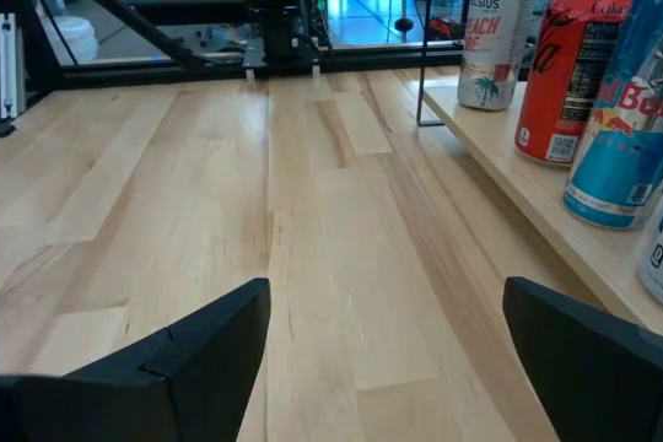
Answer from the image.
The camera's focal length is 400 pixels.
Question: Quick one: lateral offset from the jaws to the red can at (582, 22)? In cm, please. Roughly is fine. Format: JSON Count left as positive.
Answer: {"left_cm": -13}

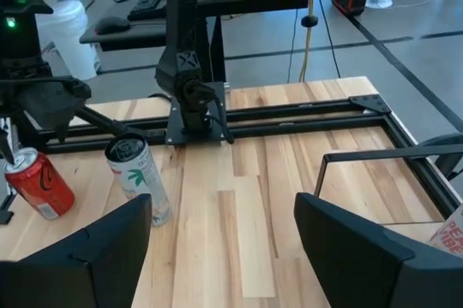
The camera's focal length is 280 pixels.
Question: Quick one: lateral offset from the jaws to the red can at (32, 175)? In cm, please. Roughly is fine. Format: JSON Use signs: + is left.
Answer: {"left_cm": 27}

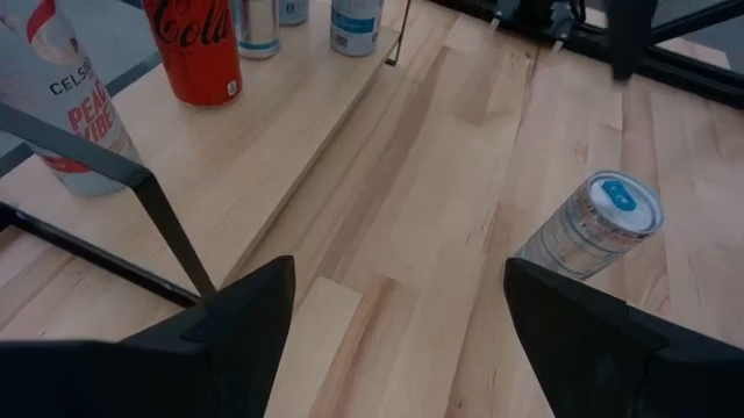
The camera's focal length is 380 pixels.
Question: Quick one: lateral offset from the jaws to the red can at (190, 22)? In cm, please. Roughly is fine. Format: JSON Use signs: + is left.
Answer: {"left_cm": 15}

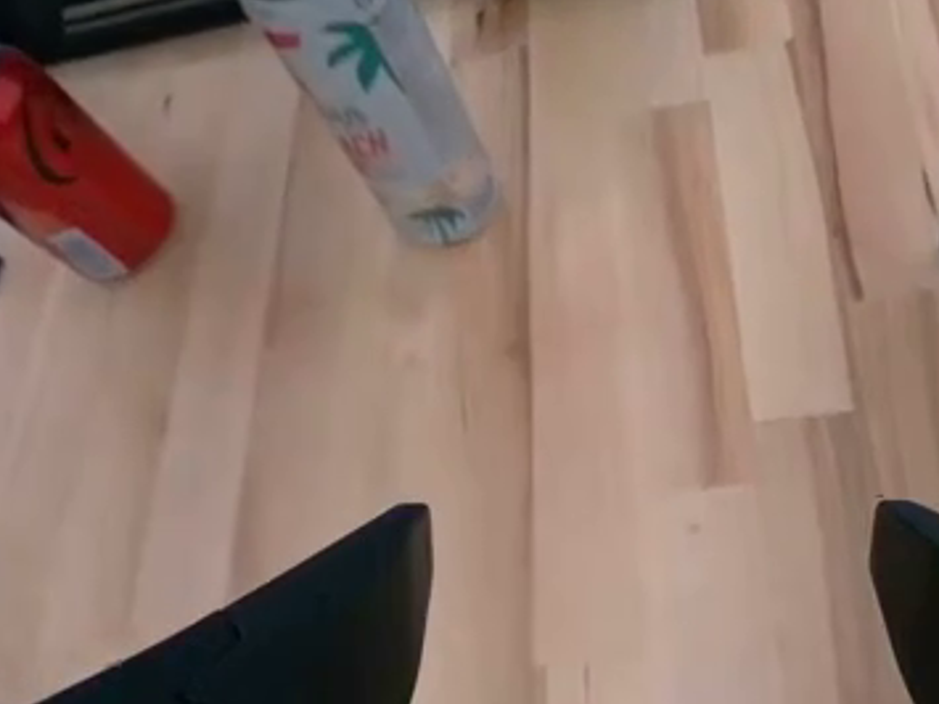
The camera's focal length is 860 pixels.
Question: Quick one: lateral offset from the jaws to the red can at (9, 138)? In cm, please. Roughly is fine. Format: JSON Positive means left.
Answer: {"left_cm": 27}

